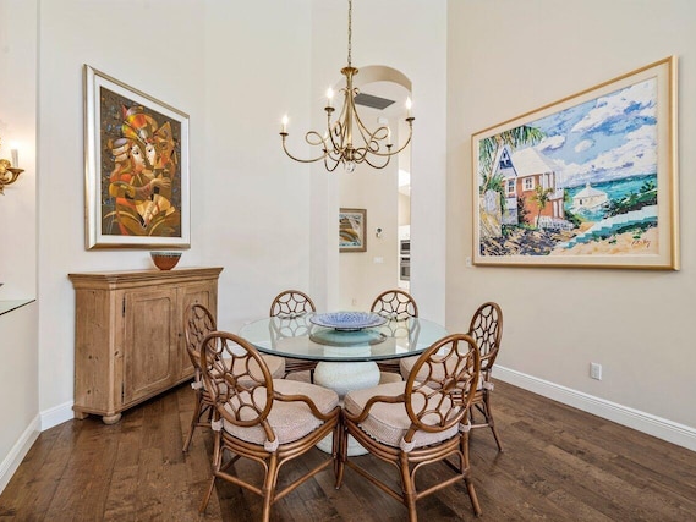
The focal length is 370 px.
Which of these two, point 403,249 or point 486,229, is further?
point 403,249

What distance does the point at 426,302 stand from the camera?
4037 millimetres

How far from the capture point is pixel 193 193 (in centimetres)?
372

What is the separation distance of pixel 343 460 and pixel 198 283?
6.90 ft

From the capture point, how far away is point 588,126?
2711 millimetres

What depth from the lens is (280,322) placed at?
269cm

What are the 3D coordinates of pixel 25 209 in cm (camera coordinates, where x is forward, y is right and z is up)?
(237, -209, 33)

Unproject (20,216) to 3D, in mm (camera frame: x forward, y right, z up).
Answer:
(2349, -2108, 283)

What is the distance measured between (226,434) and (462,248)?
2.90 m

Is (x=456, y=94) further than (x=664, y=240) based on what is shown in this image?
Yes

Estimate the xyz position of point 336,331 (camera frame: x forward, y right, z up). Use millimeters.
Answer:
(2310, -70, -448)

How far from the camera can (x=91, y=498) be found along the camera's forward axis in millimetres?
1787

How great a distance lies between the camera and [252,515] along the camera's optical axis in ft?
5.47

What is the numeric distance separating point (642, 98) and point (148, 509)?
12.2ft

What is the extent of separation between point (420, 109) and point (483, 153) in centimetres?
95

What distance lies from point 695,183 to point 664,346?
104 cm

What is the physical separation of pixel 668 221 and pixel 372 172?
15.5ft

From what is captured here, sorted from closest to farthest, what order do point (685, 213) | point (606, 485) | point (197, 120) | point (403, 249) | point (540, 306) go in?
point (606, 485) → point (685, 213) → point (540, 306) → point (197, 120) → point (403, 249)

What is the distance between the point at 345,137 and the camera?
2.59m

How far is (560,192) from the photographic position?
2.90 metres

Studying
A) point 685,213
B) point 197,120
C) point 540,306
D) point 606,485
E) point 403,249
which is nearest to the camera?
point 606,485

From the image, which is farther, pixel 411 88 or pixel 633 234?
pixel 411 88

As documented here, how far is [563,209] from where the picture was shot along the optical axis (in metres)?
2.89
